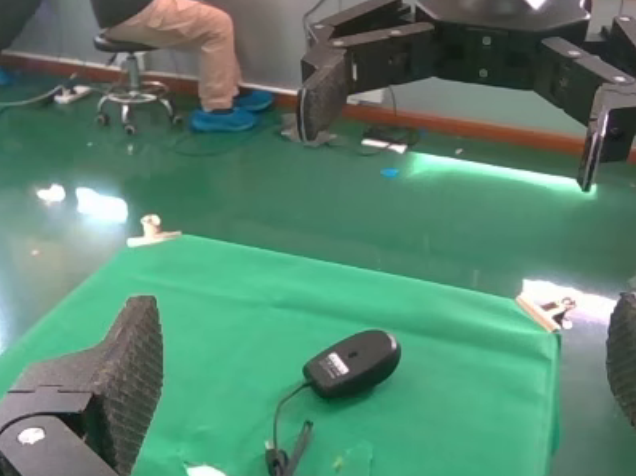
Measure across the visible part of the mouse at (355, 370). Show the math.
Physical span ≈ 6.2 cm
Edges: (340, 340), (365, 390)
Apparent span = sqrt((365 - 340)^2 + (390 - 340)^2) = 56 px
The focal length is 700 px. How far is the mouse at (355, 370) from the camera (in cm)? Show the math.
Depth = focal length * physical span / apparent span = 700 * 6.2 / 56 = 77.5 cm
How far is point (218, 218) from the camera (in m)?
2.69
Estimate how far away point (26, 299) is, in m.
2.23
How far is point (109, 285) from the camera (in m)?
0.90
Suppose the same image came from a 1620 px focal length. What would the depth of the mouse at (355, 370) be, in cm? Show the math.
Depth = focal length * physical span / apparent span = 1620 * 6.2 / 56 = 179.4 cm
